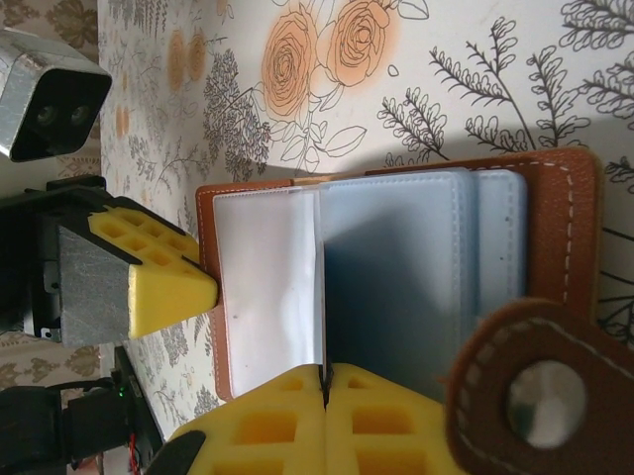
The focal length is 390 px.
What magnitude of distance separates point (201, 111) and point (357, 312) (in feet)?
0.559

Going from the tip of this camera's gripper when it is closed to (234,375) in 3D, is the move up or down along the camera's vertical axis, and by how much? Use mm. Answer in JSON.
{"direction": "down", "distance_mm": 29}

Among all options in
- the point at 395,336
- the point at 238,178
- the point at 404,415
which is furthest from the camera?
the point at 238,178

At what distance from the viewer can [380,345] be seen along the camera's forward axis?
0.105 metres

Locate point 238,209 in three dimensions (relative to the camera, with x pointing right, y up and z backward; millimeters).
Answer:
(-34, 12, -162)

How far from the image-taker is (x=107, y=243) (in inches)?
6.26

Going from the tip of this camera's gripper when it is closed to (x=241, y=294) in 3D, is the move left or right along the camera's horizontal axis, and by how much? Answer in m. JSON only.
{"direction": "left", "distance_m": 0.035}

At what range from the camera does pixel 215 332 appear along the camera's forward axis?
0.620 feet

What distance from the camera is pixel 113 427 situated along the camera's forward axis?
40.6cm

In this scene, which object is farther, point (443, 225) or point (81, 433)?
point (81, 433)

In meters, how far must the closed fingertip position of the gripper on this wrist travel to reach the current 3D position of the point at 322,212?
0.052

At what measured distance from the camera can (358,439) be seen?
5.9 cm

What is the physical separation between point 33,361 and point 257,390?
30.31 inches

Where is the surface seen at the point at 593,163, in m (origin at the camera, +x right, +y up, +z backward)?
(0.047, 0.012, -0.065)

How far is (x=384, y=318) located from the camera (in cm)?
10.3

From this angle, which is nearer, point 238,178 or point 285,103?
point 285,103

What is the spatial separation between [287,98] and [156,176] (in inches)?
8.14

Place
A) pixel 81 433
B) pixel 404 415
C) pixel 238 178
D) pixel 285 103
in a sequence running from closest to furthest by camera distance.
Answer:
pixel 404 415, pixel 285 103, pixel 238 178, pixel 81 433

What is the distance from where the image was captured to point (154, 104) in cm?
31.1

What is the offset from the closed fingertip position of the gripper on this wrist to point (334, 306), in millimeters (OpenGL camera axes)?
(3, 14, -25)

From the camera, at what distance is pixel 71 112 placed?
158 mm

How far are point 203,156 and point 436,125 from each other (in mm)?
165

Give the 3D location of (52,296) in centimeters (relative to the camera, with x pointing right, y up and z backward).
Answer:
(-12.1, -2.7, -17.3)

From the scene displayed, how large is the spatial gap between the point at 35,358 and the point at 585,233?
82.0 cm

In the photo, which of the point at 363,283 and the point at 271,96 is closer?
the point at 363,283

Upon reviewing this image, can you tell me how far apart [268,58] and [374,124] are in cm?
7.3

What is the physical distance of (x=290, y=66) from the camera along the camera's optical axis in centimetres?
14.9
